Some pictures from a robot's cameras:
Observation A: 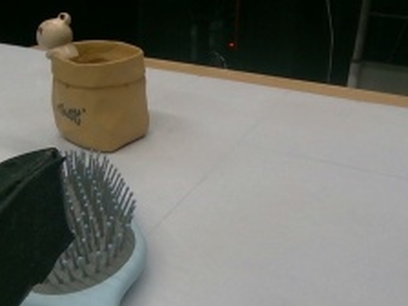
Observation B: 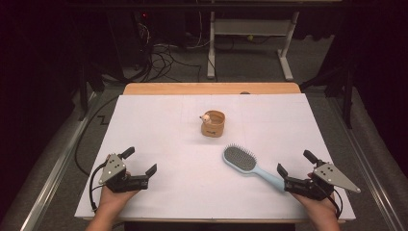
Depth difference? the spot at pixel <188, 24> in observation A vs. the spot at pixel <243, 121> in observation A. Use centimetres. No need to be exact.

147

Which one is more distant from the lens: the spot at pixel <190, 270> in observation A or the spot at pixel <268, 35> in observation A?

spot at pixel <268, 35> in observation A

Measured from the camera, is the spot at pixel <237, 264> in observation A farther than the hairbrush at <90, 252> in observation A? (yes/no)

Yes

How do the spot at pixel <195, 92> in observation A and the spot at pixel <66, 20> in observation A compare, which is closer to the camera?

spot at pixel <66, 20> in observation A

